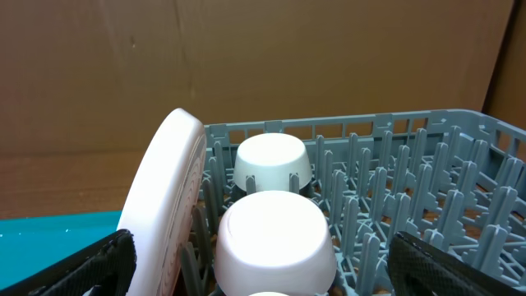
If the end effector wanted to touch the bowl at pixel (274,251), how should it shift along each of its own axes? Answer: Right: 1.1 cm, down: 9.1 cm, forward: 8.6 cm.
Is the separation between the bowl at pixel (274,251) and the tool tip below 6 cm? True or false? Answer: False.
